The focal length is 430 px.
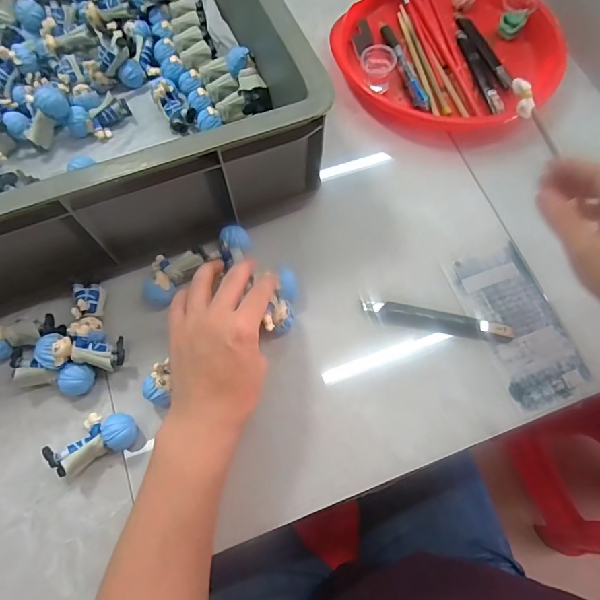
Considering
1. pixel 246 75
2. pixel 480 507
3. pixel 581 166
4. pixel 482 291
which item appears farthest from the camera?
pixel 480 507

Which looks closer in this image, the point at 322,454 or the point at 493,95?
the point at 322,454

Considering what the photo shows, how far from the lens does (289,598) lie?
46.4 centimetres

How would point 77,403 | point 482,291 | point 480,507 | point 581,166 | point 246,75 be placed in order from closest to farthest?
point 581,166 < point 77,403 < point 482,291 < point 246,75 < point 480,507

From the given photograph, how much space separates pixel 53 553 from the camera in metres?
0.32

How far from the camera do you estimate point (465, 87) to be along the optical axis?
0.48m

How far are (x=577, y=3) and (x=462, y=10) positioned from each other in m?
0.13

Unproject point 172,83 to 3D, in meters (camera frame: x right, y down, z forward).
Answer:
(-0.135, -0.230, 0.467)

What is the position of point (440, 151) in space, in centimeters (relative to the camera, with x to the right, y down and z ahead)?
(15.3, -16.1, 46.2)

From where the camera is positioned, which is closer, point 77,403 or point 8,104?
point 77,403

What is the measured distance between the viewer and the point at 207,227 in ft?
1.31

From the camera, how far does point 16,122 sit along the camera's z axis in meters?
0.44

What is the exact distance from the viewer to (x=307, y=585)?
473 millimetres

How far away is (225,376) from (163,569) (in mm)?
116

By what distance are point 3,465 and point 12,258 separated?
0.548ft

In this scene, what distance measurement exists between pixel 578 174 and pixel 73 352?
1.336 ft

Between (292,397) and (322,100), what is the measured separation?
0.23 meters

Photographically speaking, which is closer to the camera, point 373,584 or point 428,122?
point 373,584

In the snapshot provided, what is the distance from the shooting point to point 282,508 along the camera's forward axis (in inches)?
12.56

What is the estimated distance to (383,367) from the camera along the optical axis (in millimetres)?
368

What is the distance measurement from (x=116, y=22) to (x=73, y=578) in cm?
54.1

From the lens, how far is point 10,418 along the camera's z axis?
1.172 feet

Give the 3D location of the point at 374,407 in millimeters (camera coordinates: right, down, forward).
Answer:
(64, 92, 357)
